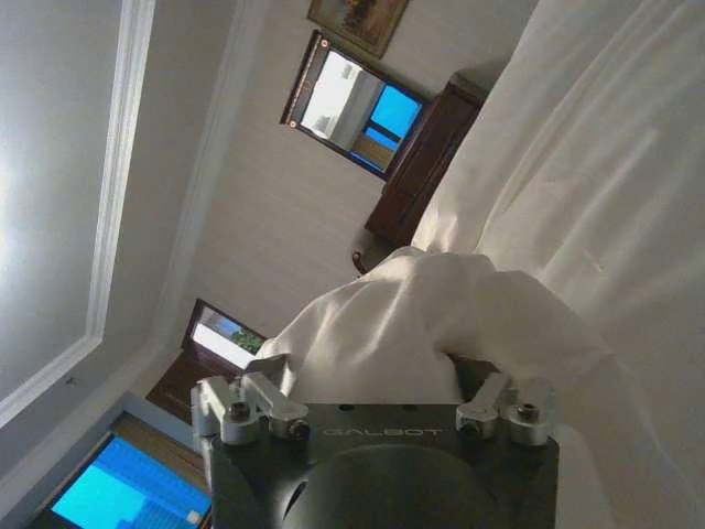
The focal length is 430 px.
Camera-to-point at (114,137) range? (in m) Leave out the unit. 2.76
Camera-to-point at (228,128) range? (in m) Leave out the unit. 3.63
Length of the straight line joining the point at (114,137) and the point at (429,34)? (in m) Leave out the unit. 2.18
